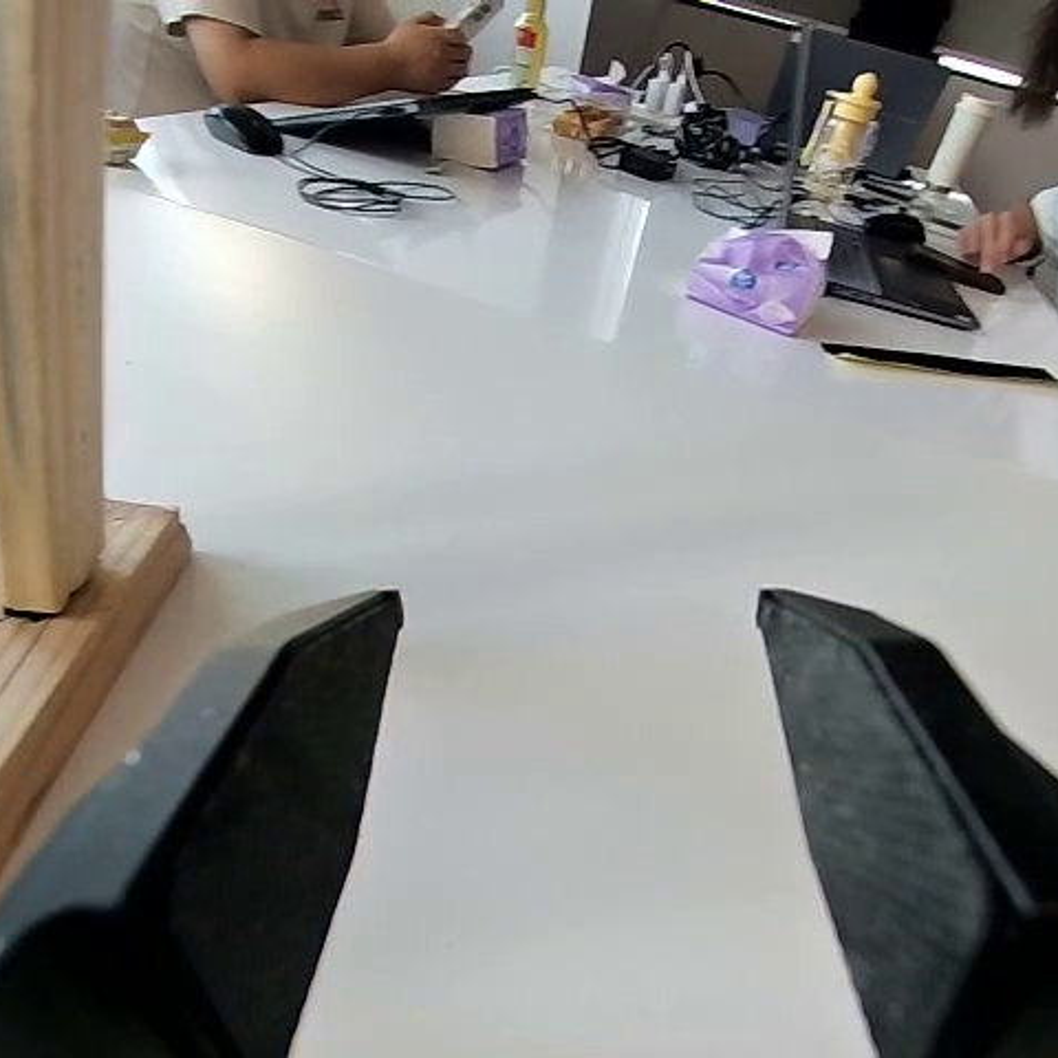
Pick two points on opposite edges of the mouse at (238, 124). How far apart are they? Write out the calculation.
Real span ≈ 8.7 cm
Endpoints: (209, 110), (282, 147)
Span in the image = √((282 - 209)² + (147 - 110)²) = 82 px
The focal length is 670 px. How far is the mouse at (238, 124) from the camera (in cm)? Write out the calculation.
Depth = focal length · real span / span in the image = 670 · 8.7 / 82 = 71.1 cm
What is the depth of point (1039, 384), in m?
0.61
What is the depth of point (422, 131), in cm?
80.9
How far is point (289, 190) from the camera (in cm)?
62.2
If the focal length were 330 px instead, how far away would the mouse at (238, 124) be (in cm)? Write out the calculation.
Depth = focal length · real span / span in the image = 330 · 8.7 / 82 = 35.0 cm
